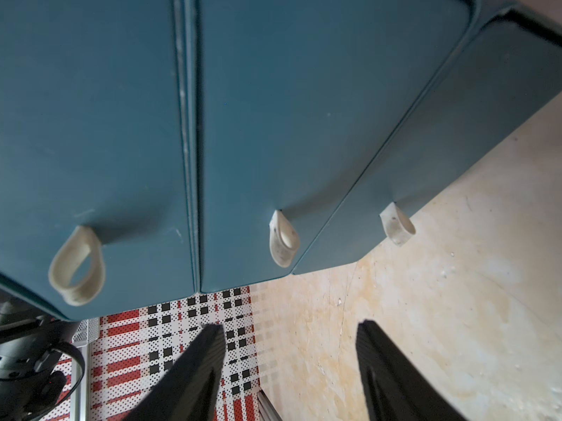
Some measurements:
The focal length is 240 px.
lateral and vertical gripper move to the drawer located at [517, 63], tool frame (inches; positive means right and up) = 2.8, 3.7
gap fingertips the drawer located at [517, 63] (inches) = 4.7
